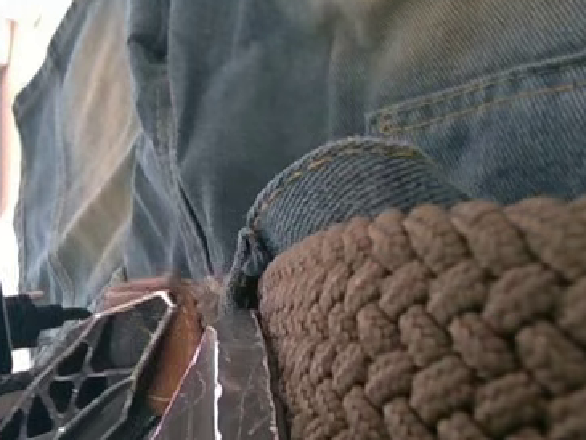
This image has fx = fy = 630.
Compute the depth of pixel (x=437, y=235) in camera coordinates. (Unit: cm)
Around 6.8 cm
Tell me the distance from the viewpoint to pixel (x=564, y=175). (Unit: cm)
Around 13.7 cm
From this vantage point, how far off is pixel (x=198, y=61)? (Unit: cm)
Around 25.2 cm
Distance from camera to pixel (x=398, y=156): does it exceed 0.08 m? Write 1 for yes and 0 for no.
1
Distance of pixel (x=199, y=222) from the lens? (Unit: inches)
Around 9.6 in
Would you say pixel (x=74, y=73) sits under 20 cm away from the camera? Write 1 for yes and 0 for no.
0
